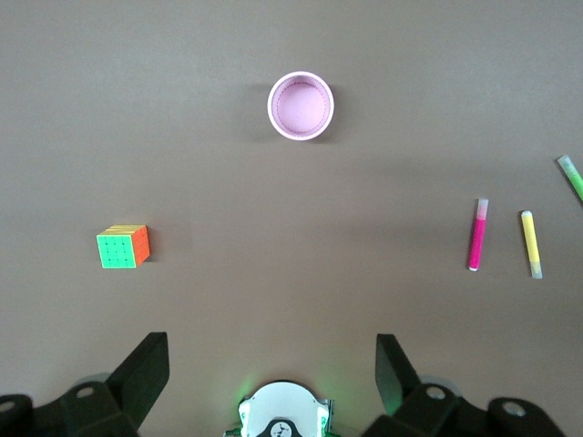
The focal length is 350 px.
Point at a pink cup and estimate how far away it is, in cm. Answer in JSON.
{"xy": [301, 102], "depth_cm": 55.4}
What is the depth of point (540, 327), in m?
0.673
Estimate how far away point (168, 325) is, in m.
0.696
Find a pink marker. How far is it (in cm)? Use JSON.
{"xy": [483, 202], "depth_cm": 60.2}
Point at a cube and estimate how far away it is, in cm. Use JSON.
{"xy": [122, 245], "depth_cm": 58.5}
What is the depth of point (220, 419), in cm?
76.4
